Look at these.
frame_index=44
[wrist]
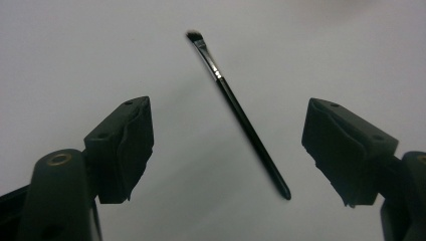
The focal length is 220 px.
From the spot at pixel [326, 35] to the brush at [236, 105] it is 0.11 m.
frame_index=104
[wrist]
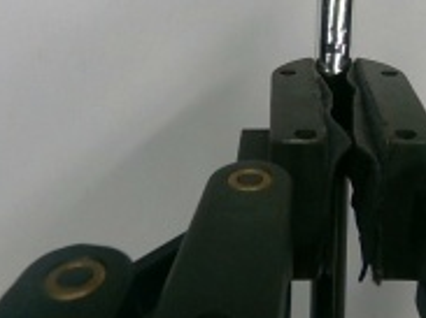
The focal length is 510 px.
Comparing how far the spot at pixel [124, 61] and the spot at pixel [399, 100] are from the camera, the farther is the spot at pixel [124, 61].
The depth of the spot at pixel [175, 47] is 0.15 m.
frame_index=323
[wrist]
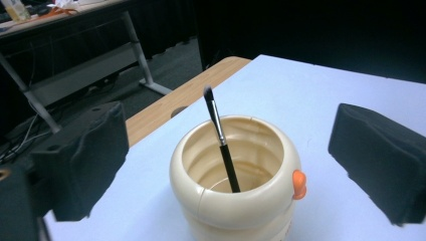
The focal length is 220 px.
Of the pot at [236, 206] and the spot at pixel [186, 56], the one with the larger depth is the spot at pixel [186, 56].
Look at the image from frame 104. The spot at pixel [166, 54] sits 0.15 m from the camera.
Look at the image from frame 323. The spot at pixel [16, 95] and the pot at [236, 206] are 1.79 m apart.
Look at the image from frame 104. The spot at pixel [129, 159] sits 0.15 m from the camera.
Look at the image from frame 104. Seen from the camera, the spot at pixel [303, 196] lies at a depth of 0.08 m.
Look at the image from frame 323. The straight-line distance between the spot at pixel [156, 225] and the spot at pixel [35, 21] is 1.03 m.
